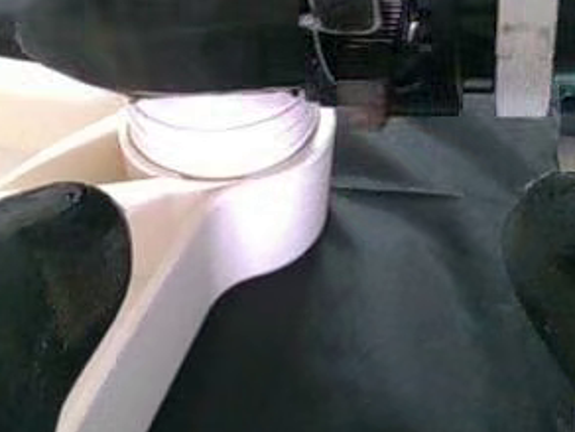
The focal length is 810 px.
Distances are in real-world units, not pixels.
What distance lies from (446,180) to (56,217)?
0.20 meters

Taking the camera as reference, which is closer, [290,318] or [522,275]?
[522,275]

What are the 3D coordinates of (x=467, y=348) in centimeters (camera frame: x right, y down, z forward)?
(4.9, 3.6, 21.8)

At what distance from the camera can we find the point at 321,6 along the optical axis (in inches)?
5.46

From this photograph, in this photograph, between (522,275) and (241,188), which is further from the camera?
(241,188)

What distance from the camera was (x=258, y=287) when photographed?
0.24 meters

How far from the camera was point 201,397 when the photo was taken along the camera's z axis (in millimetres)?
210

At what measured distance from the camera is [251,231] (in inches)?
8.72

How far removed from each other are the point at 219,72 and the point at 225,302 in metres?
0.10

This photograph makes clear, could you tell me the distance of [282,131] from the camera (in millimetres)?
202

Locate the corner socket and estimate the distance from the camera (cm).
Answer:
[221, 170], 20.4 cm

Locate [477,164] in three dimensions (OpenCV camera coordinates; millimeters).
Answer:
(66, -18, 278)

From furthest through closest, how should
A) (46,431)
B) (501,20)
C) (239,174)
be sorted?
(239,174)
(501,20)
(46,431)

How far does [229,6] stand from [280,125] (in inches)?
2.24

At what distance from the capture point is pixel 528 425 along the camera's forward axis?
0.658ft

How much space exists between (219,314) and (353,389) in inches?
1.77

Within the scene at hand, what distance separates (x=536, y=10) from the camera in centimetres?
13.7

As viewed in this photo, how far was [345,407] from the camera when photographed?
0.21 meters
